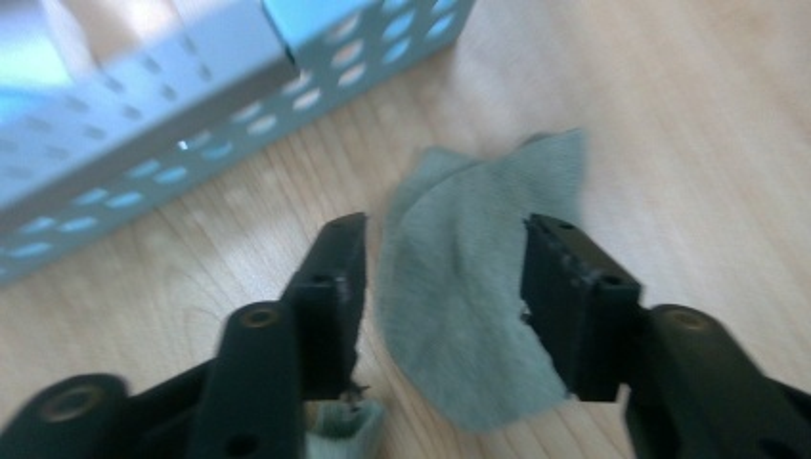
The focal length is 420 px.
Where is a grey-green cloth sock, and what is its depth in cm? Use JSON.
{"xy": [465, 349], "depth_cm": 14.2}
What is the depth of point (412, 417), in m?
0.142
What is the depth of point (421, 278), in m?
0.142
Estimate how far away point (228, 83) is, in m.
0.061
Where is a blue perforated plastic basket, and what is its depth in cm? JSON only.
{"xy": [209, 92], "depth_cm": 6.1}
